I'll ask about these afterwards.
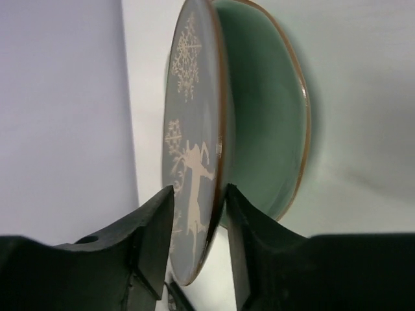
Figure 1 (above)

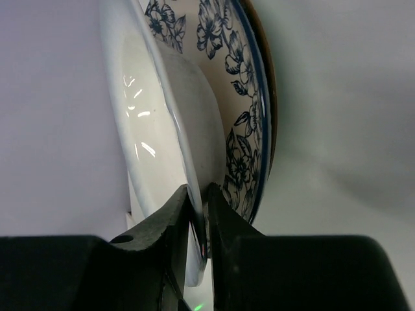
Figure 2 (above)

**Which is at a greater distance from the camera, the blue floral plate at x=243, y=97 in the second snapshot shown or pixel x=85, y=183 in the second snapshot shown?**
Pixel x=85, y=183 in the second snapshot shown.

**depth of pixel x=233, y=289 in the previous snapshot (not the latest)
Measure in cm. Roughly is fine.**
30 cm.

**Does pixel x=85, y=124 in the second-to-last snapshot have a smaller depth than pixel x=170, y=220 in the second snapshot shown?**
No.

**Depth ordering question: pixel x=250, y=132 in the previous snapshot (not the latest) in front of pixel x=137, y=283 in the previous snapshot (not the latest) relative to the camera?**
No.

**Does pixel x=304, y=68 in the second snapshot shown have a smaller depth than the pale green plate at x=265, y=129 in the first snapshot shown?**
Yes.

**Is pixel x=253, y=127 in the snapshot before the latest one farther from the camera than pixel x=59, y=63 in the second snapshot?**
No.

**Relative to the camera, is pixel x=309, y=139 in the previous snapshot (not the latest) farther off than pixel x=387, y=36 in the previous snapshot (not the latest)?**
Yes.

